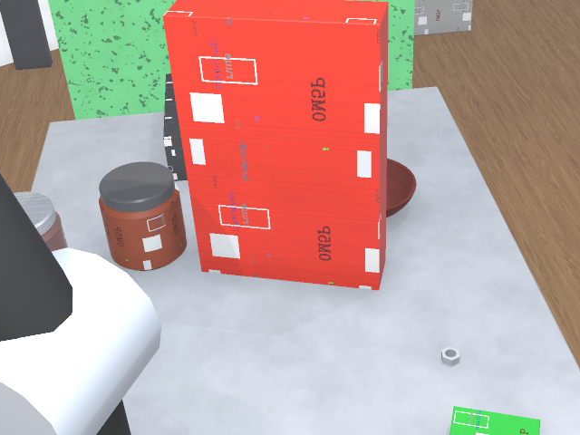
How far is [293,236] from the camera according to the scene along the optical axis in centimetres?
88.1

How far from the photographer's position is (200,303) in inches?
35.37

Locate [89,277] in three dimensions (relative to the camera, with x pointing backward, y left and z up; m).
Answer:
(-0.568, 0.134, -0.040)

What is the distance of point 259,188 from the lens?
854 mm

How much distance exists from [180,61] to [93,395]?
361 millimetres

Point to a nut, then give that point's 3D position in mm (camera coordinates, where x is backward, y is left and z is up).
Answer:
[450, 352], at (-813, -154, -130)

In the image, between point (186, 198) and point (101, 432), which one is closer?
point (101, 432)

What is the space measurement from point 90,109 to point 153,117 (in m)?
0.28

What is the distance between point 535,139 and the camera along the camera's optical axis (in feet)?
9.24

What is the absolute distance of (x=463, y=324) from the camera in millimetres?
849

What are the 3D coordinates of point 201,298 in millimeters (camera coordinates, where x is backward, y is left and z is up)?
(-904, 94, -86)

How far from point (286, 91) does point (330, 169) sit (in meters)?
0.09

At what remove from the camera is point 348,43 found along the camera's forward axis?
2.429 feet

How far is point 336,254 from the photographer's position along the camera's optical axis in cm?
88.1

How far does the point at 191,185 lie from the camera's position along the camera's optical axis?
2.861 ft

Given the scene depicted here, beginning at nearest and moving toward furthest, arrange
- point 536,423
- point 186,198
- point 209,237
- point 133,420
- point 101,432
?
point 101,432, point 536,423, point 133,420, point 209,237, point 186,198

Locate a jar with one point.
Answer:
(142, 216)

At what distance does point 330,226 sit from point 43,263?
1.256ft

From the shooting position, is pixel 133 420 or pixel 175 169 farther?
pixel 175 169

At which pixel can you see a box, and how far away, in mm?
[285, 135], 811 mm
